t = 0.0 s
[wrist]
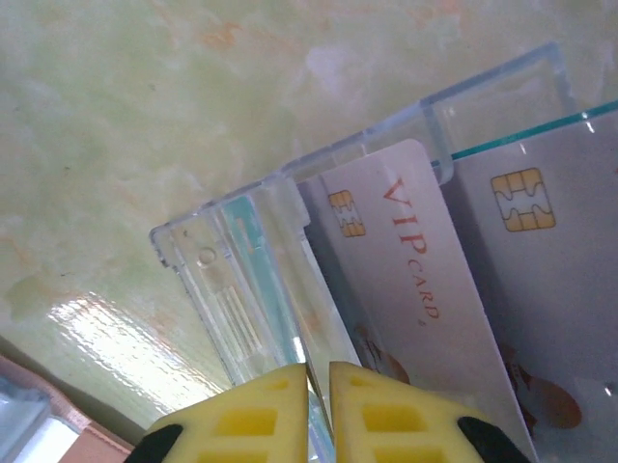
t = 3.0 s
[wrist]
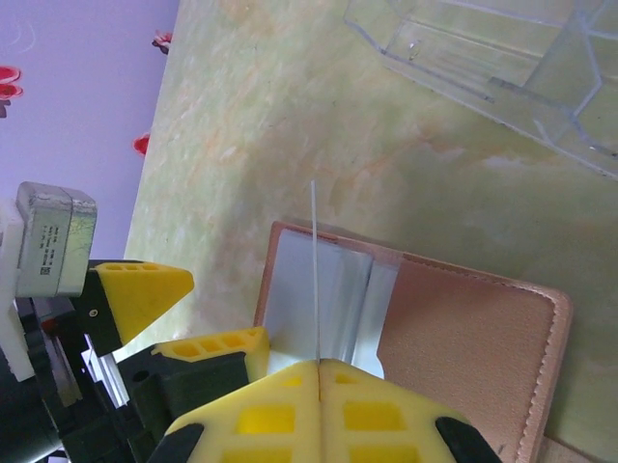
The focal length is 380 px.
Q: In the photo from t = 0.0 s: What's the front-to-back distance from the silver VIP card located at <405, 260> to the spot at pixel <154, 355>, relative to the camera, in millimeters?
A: Approximately 82 mm
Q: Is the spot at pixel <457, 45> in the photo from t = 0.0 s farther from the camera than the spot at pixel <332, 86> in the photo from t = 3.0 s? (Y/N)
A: N
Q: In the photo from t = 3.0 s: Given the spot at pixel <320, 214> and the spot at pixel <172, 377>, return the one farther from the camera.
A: The spot at pixel <320, 214>
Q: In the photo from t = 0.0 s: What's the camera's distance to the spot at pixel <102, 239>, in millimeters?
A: Approximately 154 mm
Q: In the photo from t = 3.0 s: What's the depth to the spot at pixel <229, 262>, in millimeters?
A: Approximately 281 mm
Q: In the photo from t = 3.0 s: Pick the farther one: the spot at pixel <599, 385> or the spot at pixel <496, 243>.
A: The spot at pixel <496, 243>
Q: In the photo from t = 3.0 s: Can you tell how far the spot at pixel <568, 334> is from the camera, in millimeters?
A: Approximately 107 mm
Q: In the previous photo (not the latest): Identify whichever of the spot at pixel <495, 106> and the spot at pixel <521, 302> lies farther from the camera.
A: The spot at pixel <495, 106>
